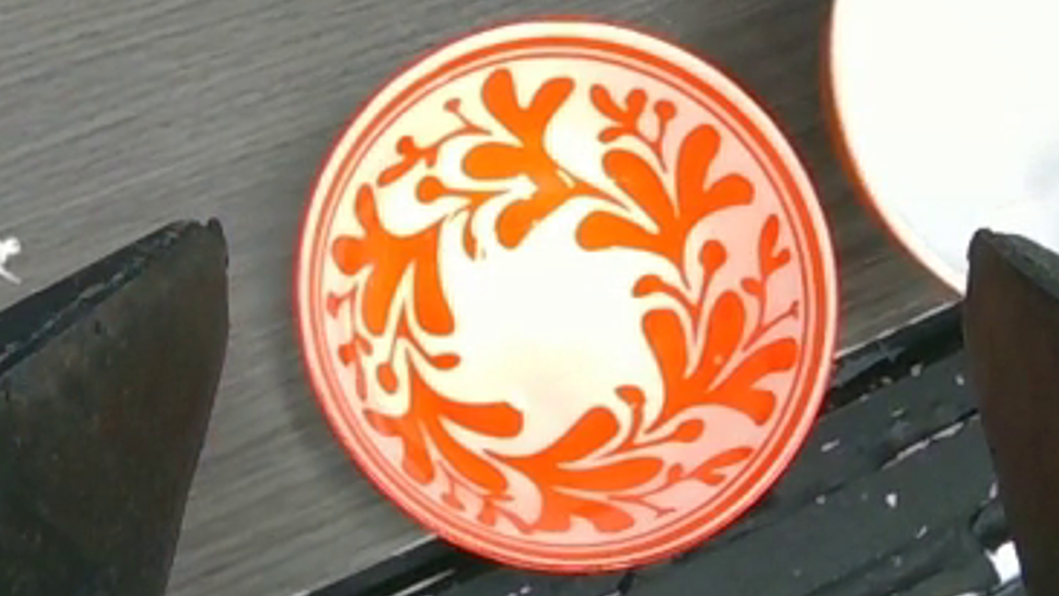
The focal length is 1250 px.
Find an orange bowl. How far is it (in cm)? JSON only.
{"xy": [562, 264], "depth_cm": 30.5}
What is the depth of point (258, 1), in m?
0.319
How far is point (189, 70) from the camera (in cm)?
31.0
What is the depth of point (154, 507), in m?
0.127
